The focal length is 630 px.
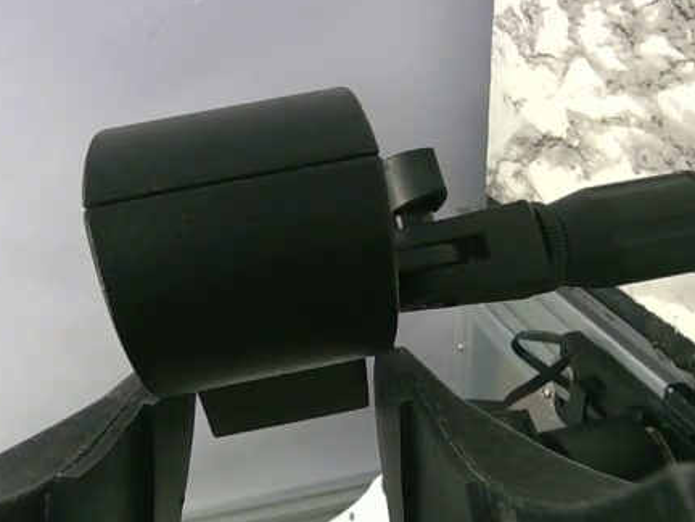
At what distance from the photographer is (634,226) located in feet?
0.496

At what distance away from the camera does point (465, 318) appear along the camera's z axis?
617mm

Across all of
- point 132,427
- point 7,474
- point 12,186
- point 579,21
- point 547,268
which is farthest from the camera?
point 12,186

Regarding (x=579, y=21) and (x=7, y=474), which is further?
(x=579, y=21)

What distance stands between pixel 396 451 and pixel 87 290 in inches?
18.93

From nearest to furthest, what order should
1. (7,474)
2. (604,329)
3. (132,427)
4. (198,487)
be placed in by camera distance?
(7,474) → (132,427) → (604,329) → (198,487)

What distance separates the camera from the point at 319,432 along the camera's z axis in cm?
66.9

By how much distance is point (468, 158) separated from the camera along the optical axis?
0.569m

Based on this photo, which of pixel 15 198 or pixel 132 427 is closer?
pixel 132 427

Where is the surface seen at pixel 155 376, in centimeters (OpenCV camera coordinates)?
(-3.1, 1.9, 10.1)

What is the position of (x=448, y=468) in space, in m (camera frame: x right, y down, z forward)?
(0.013, 0.026, 0.079)

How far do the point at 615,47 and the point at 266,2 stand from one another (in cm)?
25.6

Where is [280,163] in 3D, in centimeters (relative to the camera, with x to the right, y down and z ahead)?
(-1.0, -1.5, 9.7)

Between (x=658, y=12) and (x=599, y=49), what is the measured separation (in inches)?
1.96

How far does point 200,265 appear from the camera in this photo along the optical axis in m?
0.093

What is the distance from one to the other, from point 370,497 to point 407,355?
0.238 metres

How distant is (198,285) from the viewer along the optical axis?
0.094 m

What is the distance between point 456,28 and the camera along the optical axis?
51.8 cm

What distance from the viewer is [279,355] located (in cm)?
10.3

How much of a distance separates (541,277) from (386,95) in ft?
1.337

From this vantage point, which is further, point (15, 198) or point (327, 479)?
point (327, 479)

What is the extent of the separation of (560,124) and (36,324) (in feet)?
1.495

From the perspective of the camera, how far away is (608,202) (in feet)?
0.505
